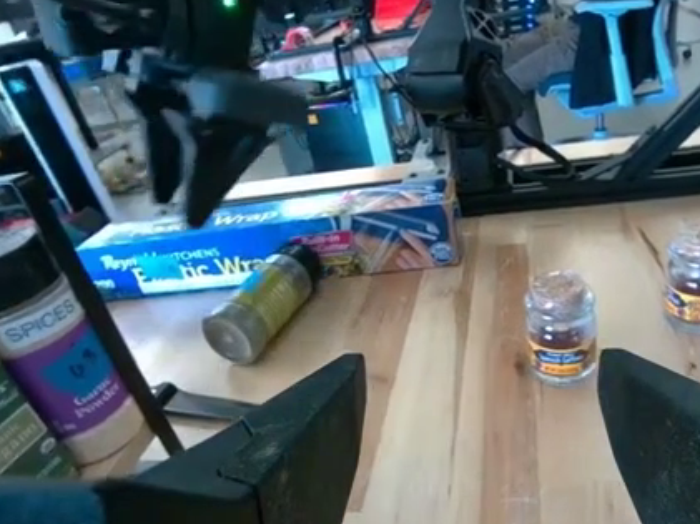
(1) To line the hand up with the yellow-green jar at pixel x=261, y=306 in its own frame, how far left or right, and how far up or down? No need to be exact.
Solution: 13 cm left; 10 cm down
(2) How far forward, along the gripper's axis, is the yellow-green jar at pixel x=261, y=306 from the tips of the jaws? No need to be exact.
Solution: 26 cm
